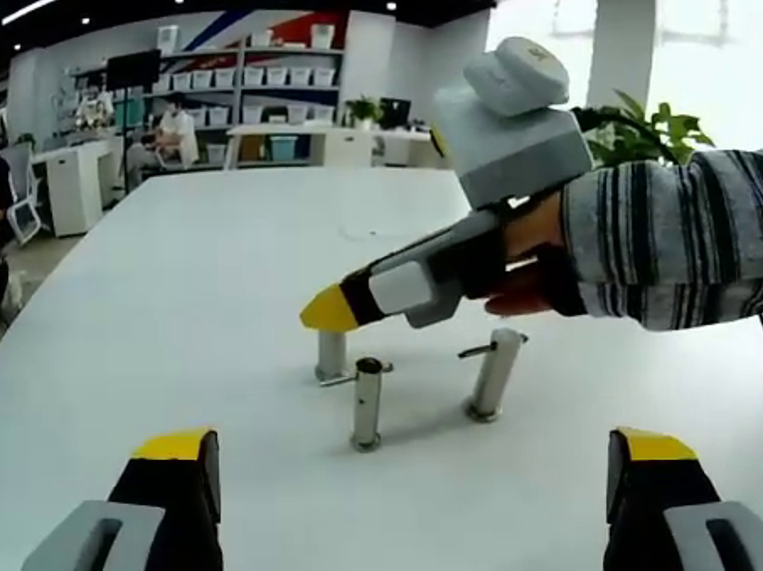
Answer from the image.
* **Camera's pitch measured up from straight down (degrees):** 63
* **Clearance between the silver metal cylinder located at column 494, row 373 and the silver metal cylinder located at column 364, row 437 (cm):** 6.4
